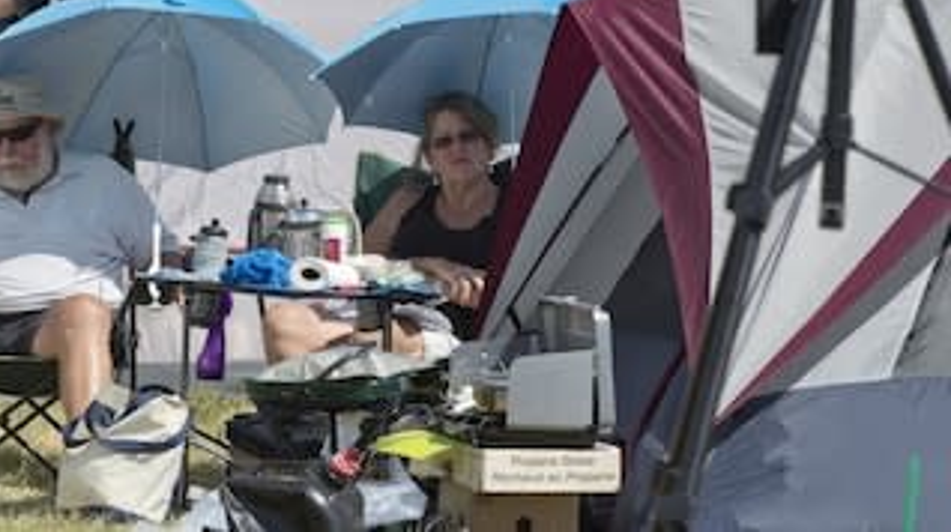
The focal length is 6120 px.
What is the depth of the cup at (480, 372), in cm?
1189.8
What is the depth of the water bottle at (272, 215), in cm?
1416.4
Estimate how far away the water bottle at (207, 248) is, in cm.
1365.6
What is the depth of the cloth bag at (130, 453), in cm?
1285.2
